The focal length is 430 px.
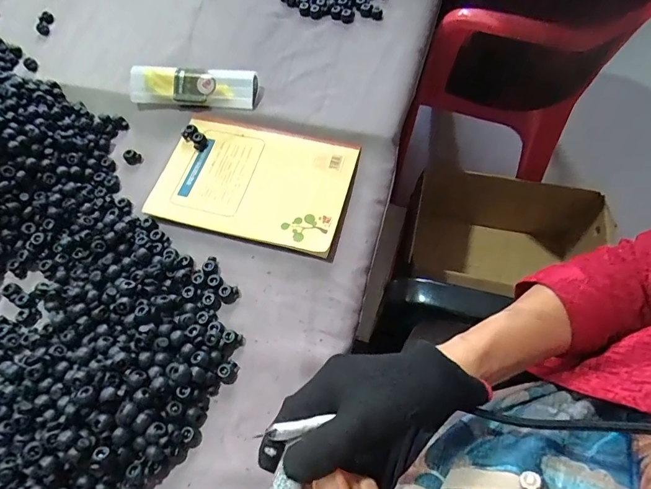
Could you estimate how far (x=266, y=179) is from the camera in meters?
0.476

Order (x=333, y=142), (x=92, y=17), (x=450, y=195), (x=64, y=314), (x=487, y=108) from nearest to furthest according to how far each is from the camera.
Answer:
(x=64, y=314) < (x=333, y=142) < (x=92, y=17) < (x=487, y=108) < (x=450, y=195)

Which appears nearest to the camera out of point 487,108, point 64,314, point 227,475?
point 227,475

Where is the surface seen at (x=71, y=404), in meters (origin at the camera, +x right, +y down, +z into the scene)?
(-0.208, 0.131, 0.351)

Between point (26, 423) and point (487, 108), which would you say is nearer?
point (26, 423)

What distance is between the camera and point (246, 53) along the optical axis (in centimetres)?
55.8

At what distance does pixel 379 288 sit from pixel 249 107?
43.8cm

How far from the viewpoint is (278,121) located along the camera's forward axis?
20.01 inches

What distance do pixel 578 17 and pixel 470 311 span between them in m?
0.595

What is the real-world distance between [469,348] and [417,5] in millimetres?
493

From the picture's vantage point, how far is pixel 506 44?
2.044ft

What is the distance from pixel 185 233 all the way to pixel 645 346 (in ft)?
1.343

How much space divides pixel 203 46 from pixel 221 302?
0.364 meters

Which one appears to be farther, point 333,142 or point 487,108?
point 487,108

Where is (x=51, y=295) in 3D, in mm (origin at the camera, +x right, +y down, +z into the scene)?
(-269, 50, 422)

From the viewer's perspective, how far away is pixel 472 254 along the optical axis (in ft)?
3.444

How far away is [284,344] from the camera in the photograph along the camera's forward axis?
394 mm

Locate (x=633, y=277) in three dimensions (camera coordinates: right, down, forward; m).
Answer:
(0.236, 0.025, 0.328)

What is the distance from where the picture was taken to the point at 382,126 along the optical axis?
49.0cm

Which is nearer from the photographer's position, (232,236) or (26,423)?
(26,423)

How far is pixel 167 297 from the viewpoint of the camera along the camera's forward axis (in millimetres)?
404

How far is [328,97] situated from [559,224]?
0.663 metres

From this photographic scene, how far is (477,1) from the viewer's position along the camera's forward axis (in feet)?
2.422
